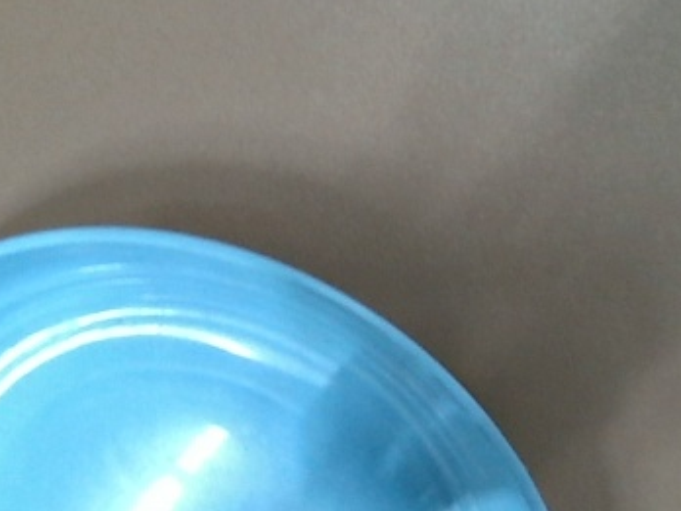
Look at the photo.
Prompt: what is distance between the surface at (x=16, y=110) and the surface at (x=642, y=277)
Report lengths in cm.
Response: Around 15.2cm, point to point.

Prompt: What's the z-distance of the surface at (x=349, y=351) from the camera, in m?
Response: Looks like 0.171m.

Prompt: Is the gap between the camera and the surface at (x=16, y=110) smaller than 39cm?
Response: Yes.

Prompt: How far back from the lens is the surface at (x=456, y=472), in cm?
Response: 17.3cm.

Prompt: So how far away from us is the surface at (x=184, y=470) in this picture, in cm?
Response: Approximately 18.7cm.

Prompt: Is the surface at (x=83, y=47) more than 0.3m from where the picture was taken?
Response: No.

